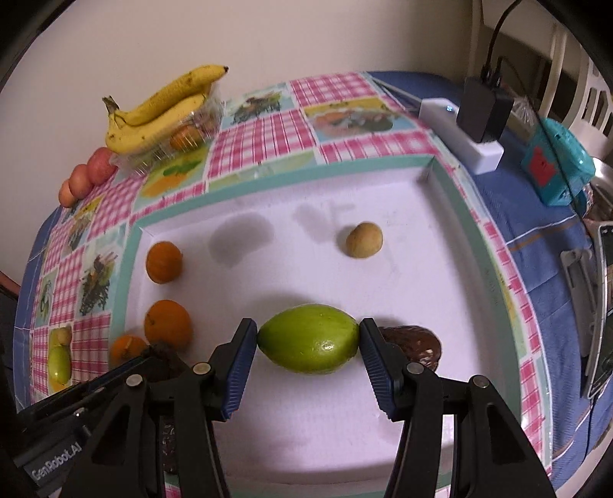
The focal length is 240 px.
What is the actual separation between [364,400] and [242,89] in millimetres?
474

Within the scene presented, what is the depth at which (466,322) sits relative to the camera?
0.129 meters

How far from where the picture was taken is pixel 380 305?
0.147 metres

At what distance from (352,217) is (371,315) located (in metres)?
0.077

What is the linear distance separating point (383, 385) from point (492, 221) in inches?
7.13

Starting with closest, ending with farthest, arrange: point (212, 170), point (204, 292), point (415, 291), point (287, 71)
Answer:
1. point (415, 291)
2. point (204, 292)
3. point (212, 170)
4. point (287, 71)

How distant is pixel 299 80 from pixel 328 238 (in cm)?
33.6

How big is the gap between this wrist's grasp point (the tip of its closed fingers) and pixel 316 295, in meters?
0.032

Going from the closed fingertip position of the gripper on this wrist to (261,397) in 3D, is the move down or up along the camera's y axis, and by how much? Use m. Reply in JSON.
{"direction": "down", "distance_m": 0.050}

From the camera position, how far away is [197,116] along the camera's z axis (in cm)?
24.2

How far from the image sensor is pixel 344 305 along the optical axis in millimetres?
151

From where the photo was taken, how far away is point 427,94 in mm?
264

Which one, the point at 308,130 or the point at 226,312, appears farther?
the point at 308,130

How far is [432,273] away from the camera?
0.487ft

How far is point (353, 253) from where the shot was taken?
0.158 meters

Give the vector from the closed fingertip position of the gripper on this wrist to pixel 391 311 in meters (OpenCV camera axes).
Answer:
(0.055, -0.005, 0.014)

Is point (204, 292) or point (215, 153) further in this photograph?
point (215, 153)

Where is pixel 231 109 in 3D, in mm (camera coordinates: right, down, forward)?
(-124, -256, 318)

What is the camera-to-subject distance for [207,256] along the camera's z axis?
0.186m

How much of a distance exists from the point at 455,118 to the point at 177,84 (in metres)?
0.357

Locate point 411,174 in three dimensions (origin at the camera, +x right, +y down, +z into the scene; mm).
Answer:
(91, -77, 177)

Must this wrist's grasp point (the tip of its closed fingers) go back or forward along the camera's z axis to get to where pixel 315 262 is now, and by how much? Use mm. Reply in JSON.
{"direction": "forward", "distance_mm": 38}

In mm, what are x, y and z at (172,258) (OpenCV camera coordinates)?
(-107, -4, 168)

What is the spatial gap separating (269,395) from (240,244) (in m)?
0.117

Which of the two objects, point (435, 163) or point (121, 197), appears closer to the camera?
point (435, 163)

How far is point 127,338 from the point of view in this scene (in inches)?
5.41

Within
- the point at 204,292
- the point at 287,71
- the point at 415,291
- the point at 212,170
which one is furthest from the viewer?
the point at 287,71
